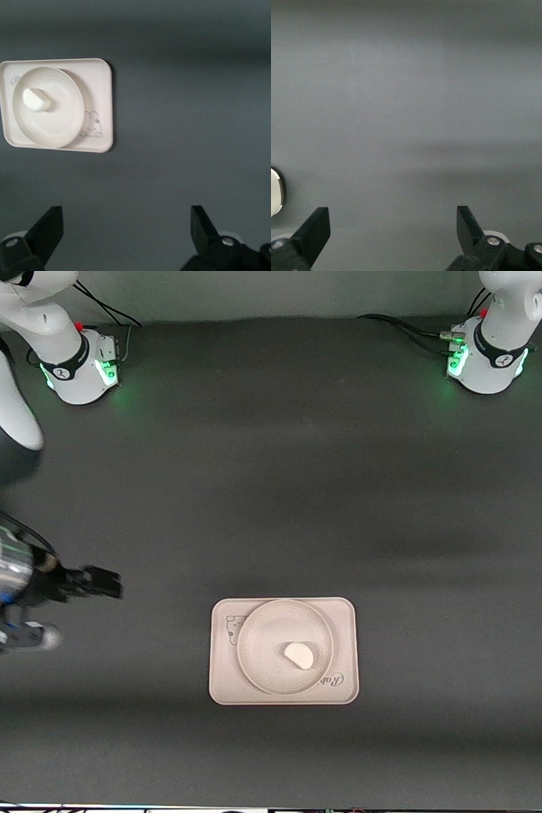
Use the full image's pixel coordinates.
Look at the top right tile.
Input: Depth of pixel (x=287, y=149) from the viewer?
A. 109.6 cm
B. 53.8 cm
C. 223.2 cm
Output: B
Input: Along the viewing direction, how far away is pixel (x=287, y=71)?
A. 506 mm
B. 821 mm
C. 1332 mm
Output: A
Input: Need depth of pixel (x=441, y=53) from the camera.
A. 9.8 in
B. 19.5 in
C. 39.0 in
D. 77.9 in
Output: B
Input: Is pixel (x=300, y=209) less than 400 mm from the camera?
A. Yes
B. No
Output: B
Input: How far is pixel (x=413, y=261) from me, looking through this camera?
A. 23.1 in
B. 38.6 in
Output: A
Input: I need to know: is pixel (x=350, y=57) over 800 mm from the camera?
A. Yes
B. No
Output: B
